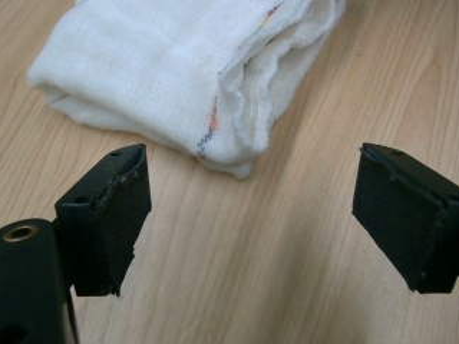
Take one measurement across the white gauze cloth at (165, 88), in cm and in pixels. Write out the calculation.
Actual size ~ 13.3 cm
Opposite edges: (40, 88), (294, 88)
Size in the image = 294 - 40 = 254 px
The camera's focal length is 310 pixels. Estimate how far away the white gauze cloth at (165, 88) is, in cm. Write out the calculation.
Depth = focal length * actual size / size in the image = 310 * 13.3 / 254 = 16.2 cm
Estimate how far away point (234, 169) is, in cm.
14.9
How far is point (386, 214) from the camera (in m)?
0.089
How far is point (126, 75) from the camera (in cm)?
15.0
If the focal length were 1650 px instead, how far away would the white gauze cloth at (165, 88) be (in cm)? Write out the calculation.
Depth = focal length * actual size / size in the image = 1650 * 13.3 / 254 = 86.4 cm
